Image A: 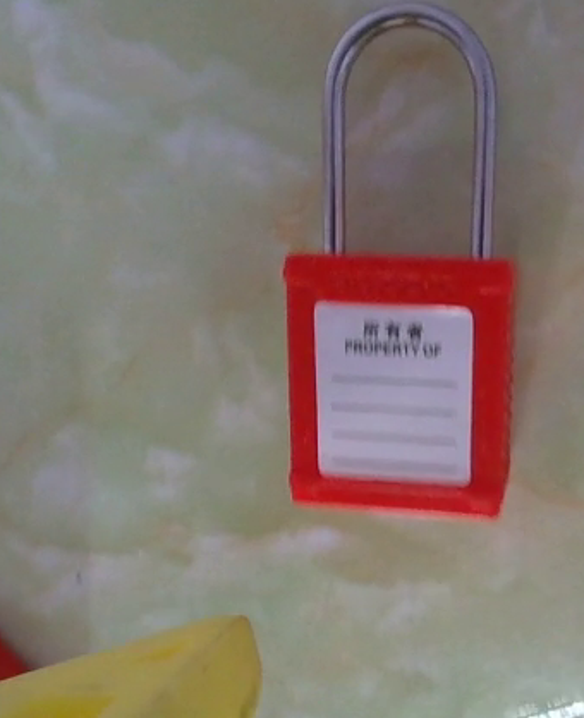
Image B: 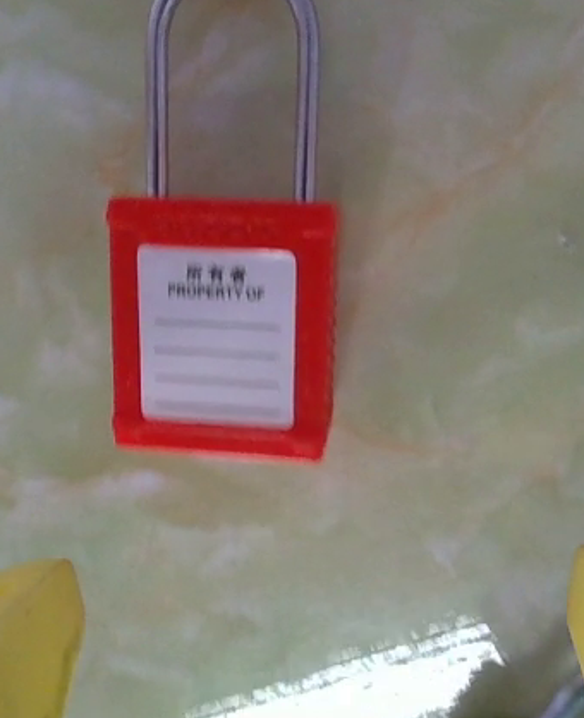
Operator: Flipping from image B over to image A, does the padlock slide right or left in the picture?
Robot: right
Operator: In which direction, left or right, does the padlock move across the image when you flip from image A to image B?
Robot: left
